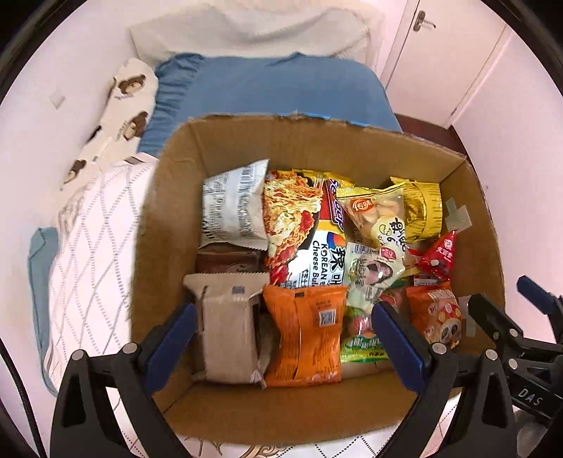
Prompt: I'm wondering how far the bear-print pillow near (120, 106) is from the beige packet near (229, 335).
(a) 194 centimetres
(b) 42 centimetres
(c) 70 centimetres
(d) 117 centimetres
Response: (d) 117 centimetres

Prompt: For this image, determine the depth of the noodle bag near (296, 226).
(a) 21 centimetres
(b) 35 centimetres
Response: (a) 21 centimetres

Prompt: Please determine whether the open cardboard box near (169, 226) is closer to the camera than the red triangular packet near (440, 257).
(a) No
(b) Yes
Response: (b) Yes

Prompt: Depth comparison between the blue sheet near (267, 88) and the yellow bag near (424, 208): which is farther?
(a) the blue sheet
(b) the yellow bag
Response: (a) the blue sheet

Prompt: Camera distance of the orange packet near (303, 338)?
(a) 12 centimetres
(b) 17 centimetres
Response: (b) 17 centimetres

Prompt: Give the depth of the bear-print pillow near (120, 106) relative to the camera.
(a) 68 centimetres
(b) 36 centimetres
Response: (a) 68 centimetres

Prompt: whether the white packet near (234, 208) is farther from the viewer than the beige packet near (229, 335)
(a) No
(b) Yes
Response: (b) Yes

